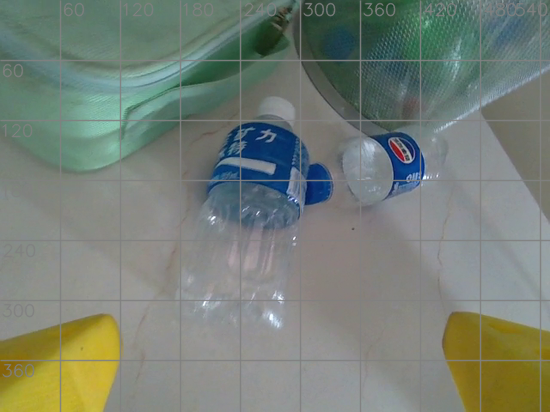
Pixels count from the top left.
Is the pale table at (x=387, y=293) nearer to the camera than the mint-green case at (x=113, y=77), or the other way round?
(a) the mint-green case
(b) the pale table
(a)
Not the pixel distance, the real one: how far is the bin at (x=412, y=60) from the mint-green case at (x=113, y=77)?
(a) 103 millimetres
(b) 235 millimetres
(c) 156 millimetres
(b)
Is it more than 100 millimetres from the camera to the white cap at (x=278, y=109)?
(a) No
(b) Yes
(b)
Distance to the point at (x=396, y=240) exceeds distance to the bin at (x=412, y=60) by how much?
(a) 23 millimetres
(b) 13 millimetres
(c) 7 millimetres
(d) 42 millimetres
(d)
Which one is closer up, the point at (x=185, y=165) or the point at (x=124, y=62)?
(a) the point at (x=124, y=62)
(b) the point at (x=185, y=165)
(a)
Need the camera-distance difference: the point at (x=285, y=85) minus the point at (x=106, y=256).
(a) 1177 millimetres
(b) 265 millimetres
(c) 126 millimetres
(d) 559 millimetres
(c)
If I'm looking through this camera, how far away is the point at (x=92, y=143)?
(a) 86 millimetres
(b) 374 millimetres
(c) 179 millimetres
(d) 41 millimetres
(c)
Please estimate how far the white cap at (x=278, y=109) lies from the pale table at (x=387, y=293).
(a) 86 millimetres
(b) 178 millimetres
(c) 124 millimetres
(b)
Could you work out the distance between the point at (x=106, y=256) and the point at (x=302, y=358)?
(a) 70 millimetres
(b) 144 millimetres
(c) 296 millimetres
(b)
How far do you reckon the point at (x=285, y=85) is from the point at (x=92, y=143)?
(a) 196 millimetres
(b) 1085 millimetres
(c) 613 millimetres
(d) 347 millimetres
(a)
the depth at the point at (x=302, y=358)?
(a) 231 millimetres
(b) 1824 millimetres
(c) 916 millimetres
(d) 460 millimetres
(a)
